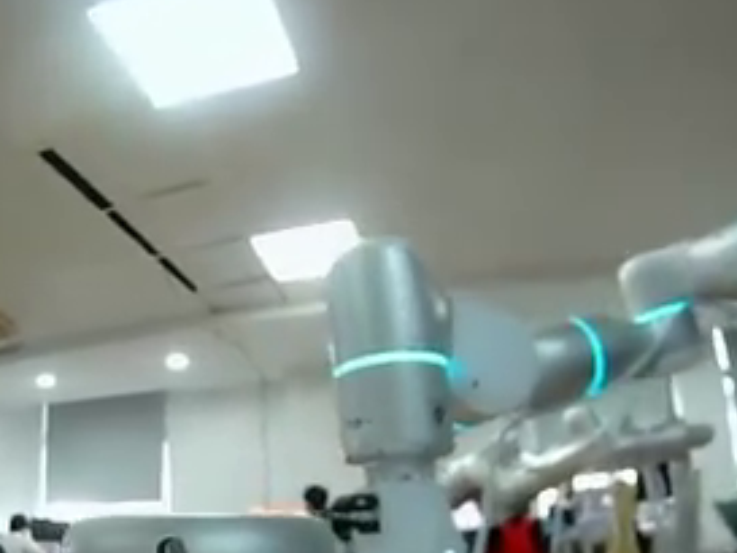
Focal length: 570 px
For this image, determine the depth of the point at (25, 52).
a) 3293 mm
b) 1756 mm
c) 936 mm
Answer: b
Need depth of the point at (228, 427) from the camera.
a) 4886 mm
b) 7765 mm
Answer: a
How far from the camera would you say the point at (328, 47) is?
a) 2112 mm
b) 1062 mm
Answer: a
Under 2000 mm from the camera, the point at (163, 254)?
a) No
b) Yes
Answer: a
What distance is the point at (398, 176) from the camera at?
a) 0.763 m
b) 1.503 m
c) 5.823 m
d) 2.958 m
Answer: d
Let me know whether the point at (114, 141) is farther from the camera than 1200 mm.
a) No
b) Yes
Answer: b
